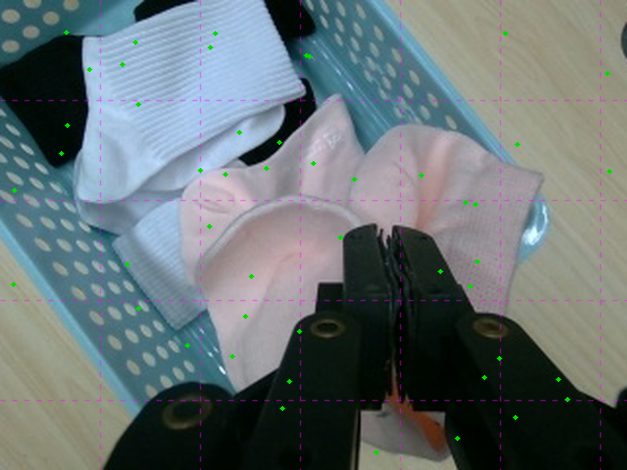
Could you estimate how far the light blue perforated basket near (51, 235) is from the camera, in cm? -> 22.9 centimetres.
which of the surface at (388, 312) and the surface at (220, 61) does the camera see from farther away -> The surface at (220, 61).
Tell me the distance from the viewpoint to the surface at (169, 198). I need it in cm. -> 27.6 centimetres.
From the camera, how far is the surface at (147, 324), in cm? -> 25.0 centimetres.
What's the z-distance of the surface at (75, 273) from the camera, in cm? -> 22.3 centimetres.
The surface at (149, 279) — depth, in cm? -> 26.7 centimetres.
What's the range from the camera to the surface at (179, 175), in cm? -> 26.8 centimetres.
